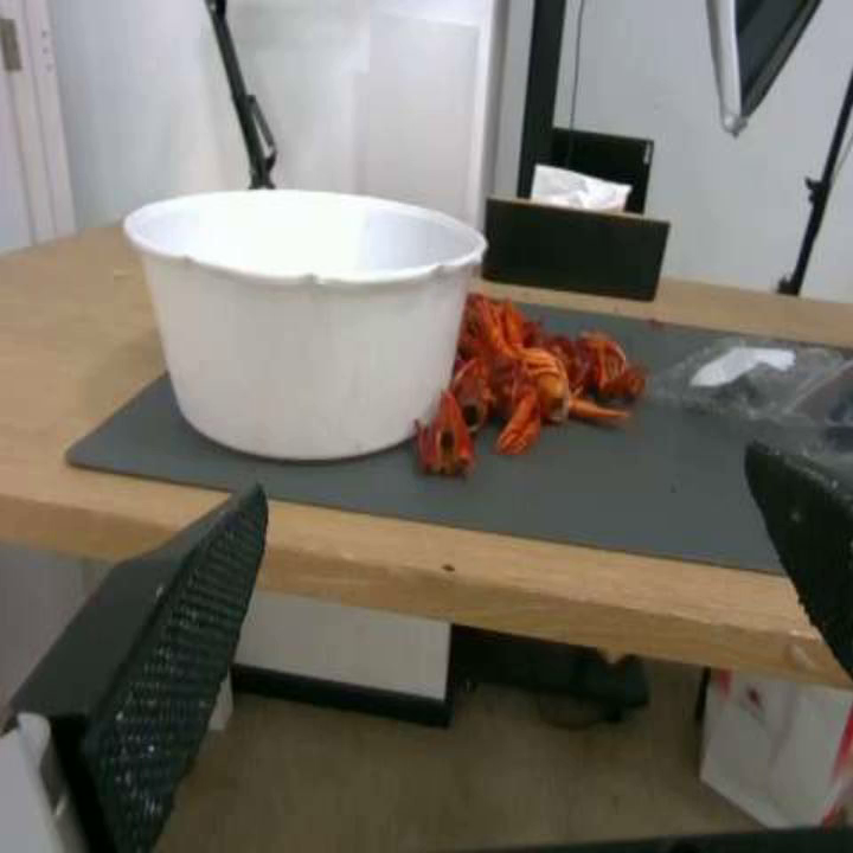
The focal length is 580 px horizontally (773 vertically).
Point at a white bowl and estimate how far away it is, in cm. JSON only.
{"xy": [310, 306], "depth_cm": 29.2}
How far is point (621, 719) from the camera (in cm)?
127.0
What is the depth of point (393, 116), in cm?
81.6
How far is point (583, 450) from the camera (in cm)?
39.2
